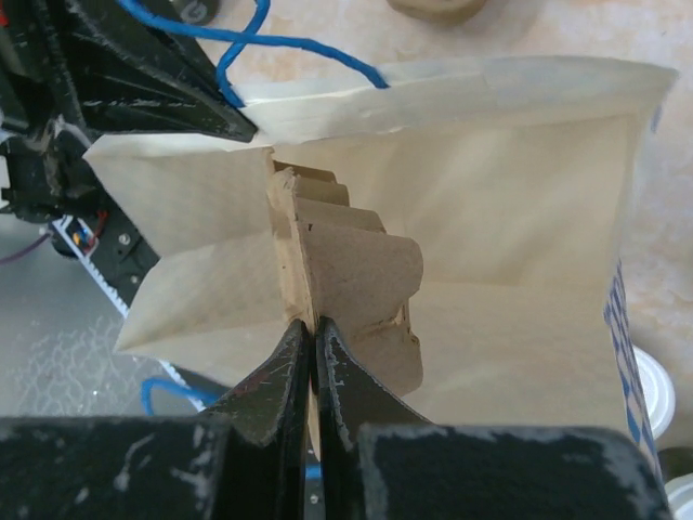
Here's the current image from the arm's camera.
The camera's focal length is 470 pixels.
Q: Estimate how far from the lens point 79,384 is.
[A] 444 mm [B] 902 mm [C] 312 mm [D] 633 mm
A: D
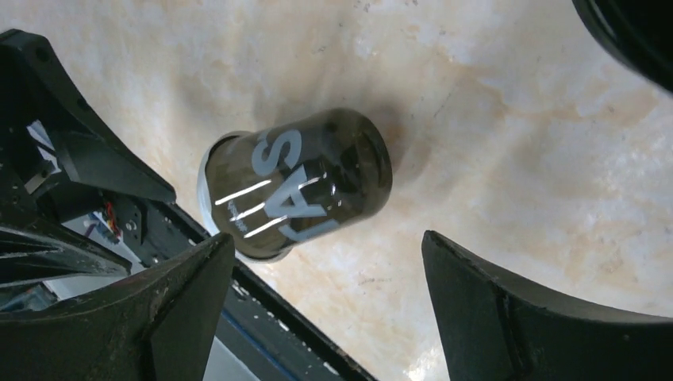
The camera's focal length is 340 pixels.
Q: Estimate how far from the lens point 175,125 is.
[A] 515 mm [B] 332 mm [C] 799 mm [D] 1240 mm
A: B
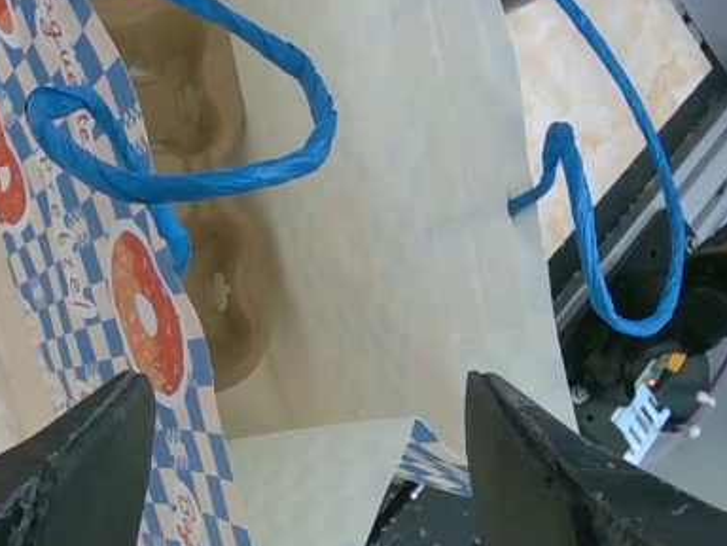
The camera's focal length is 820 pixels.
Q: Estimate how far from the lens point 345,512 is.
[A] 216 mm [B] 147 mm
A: A
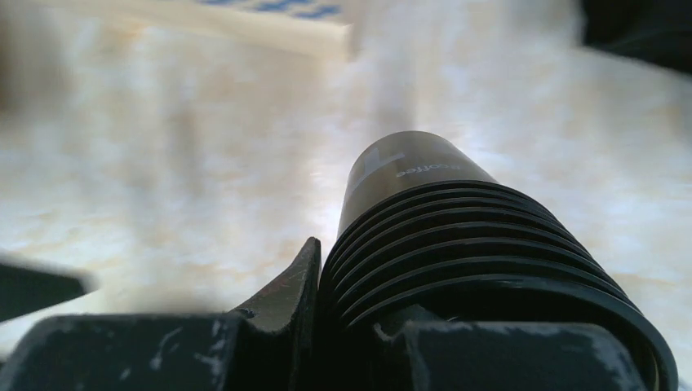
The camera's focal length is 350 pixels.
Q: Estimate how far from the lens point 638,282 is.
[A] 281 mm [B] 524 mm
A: A
